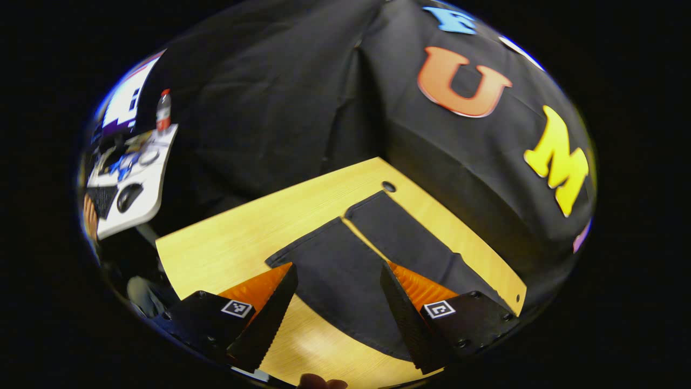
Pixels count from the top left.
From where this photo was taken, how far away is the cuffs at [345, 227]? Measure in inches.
13.8
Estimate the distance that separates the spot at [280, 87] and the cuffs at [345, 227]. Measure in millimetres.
612
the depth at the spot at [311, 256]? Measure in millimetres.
273
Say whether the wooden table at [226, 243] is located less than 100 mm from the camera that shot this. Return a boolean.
false
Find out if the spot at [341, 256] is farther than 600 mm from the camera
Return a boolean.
false
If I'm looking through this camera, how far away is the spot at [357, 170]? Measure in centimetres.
57.2
